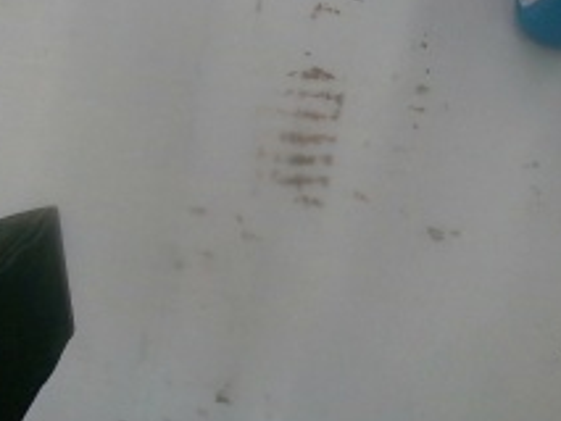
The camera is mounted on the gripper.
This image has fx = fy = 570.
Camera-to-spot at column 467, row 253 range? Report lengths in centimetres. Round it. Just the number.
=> 30
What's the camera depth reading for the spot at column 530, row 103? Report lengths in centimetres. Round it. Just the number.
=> 30
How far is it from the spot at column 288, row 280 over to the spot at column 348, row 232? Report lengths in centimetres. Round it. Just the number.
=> 4
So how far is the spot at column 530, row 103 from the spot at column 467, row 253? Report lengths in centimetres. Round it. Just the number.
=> 8
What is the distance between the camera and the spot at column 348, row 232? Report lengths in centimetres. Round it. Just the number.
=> 30
